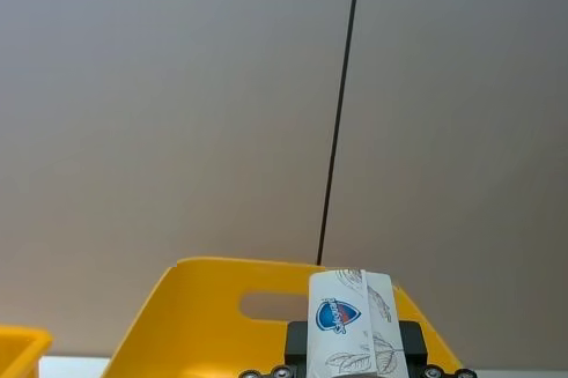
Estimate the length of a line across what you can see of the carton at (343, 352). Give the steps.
Physical span ≈ 3.2 cm
Edge pixels: (306, 351), (403, 354)
Apparent span = sqrt((403 - 306)^2 + (354 - 351)^2) = 97 px
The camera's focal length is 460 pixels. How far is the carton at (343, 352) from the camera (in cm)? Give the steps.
Distance from the camera = focal length * physical span / apparent span = 460 * 3.2 / 97 = 15.2 cm
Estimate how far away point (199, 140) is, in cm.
40.1
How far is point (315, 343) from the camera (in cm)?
15.2
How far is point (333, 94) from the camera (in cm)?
40.9
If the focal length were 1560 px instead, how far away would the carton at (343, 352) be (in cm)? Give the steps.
Distance from the camera = focal length * physical span / apparent span = 1560 * 3.2 / 97 = 51.5 cm
